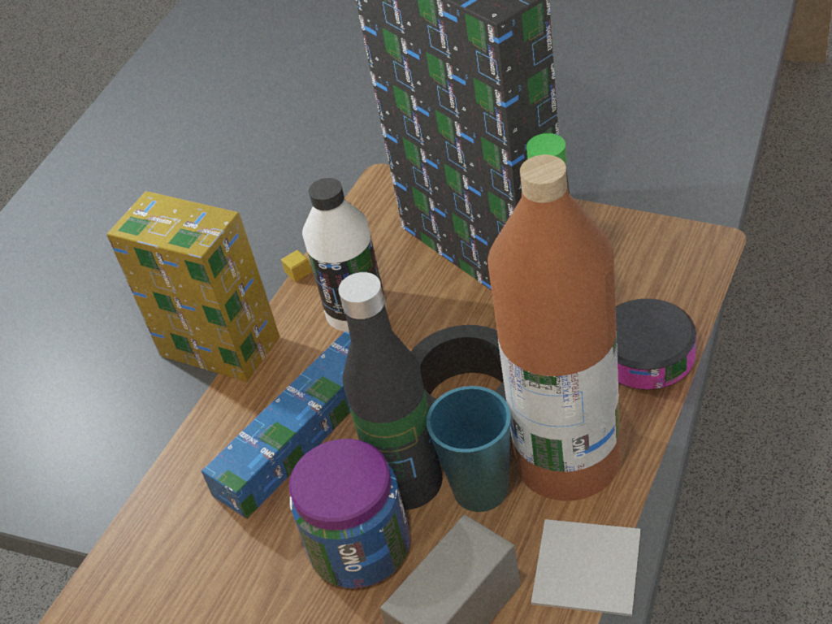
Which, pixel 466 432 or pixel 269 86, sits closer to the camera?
pixel 466 432

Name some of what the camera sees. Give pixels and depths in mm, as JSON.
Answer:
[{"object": "bottle", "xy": [387, 392], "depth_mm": 877}, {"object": "tile", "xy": [587, 567], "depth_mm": 912}]

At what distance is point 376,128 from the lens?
135.5cm

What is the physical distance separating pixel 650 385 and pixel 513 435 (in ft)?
0.489

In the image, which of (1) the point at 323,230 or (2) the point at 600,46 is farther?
(2) the point at 600,46

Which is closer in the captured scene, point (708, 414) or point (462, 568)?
point (462, 568)

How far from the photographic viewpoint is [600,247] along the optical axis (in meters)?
0.805

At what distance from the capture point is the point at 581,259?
2.602 feet

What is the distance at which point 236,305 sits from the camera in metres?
1.058

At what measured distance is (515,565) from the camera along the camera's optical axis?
2.912ft

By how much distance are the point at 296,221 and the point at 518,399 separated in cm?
45.0

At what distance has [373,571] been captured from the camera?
36.01 inches

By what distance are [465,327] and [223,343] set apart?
0.222 meters

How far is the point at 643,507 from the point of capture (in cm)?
94.7

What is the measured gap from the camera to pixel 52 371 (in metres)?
1.152

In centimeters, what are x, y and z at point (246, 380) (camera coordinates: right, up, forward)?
(-15.8, -6.4, 110.3)

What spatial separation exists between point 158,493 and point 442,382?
0.882 feet

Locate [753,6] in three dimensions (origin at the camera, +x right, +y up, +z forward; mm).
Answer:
(406, 367, 1418)
